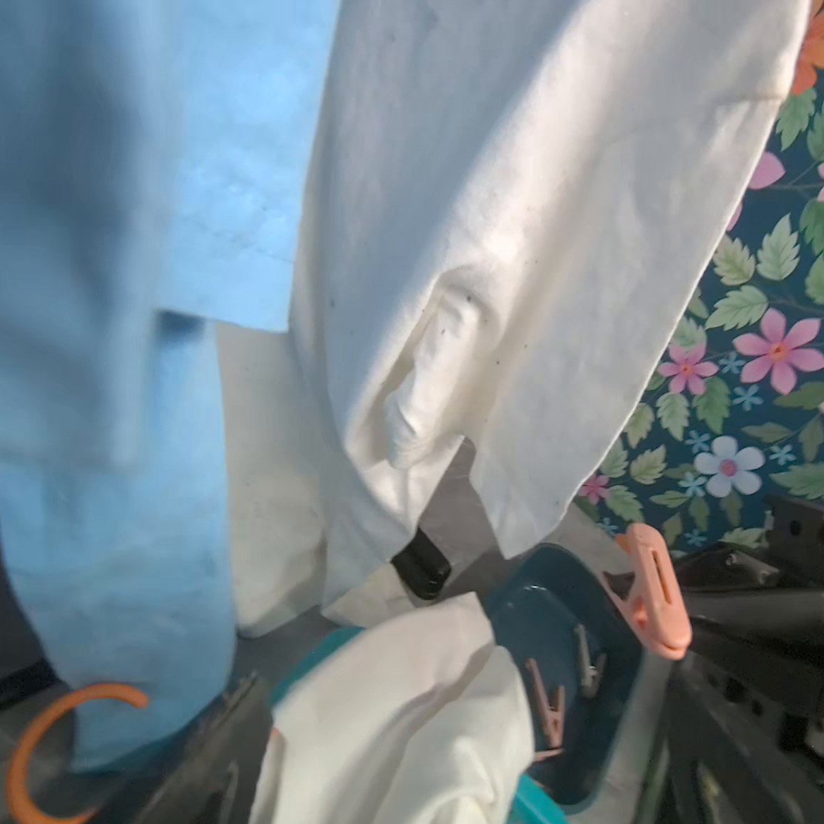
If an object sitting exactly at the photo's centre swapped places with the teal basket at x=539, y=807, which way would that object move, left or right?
right
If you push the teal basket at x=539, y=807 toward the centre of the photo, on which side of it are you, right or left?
right
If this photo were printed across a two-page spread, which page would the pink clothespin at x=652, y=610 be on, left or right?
right
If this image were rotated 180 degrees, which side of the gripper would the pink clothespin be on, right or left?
left
